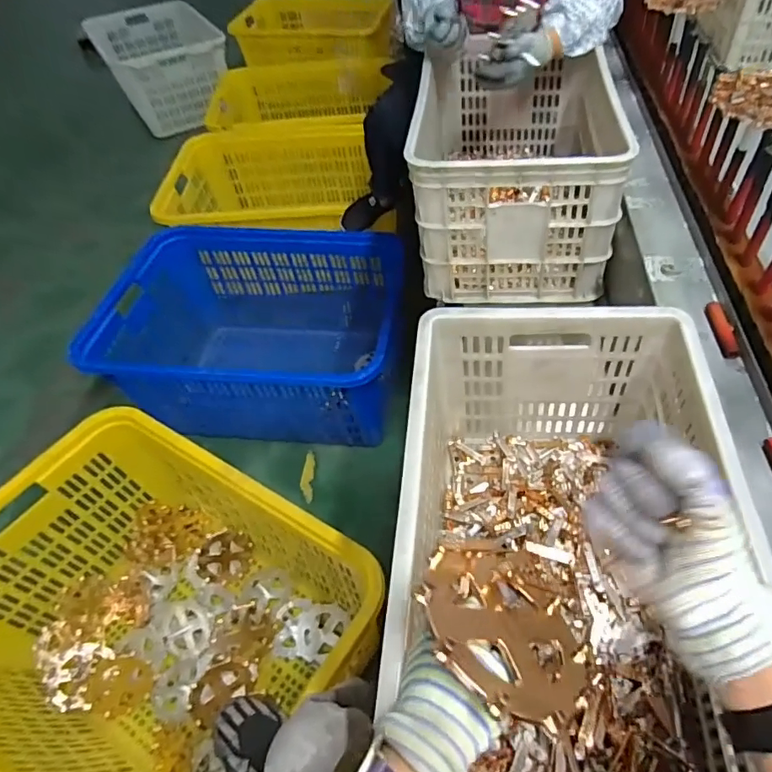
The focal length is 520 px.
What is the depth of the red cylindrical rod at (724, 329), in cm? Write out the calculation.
Edge pixels: (710, 301), (735, 358)
True size ≈ 7.9 cm
Size in pixels = √((735 - 710)² + (358 - 301)²) = 62 px
Distance from the camera = focal length × true size / size in pixels = 520 × 7.9 / 62 = 66.3 cm
